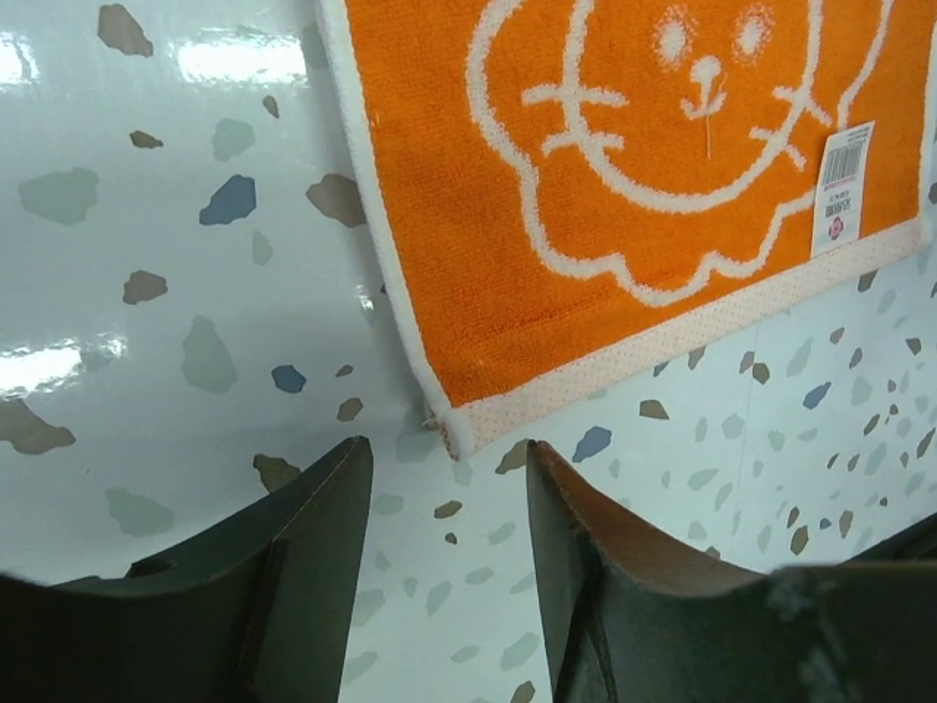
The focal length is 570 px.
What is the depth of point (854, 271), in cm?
24.6
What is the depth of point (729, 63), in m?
0.18
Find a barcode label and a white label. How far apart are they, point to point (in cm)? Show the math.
Barcode label: pixel (844, 160), depth ≈ 22.2 cm
White label: pixel (838, 205), depth ≈ 22.9 cm
Gap in the image plane ≈ 1.6 cm
Depth gap = 22.9 − 22.2 = 0.7 cm
Total distance = √(gap in the image plane² + depth gap²) = √(1.6² + 0.7²) = 1.7 cm
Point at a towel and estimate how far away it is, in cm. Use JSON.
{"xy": [603, 183], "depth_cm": 17.8}
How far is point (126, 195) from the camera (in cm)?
13.0
